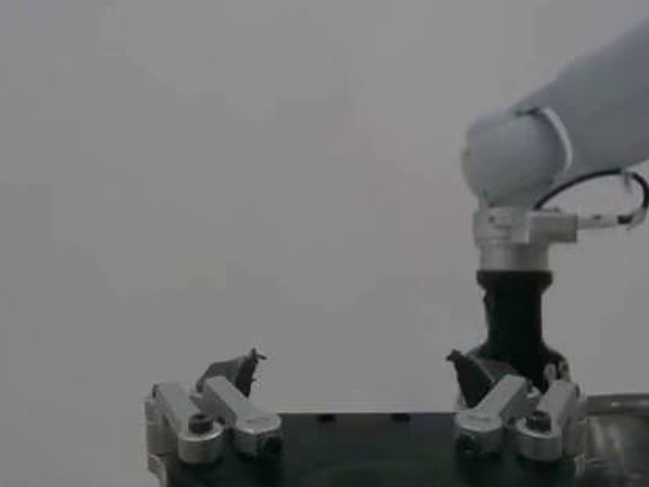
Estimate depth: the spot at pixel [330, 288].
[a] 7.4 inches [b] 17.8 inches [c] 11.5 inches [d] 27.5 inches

d

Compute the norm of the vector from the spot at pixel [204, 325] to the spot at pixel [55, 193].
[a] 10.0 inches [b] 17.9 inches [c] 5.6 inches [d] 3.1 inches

a

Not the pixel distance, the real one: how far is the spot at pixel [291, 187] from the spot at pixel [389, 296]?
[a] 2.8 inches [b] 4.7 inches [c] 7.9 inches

c

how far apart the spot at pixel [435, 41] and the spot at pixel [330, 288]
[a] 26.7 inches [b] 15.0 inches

b

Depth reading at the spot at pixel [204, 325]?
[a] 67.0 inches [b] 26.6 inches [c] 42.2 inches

b

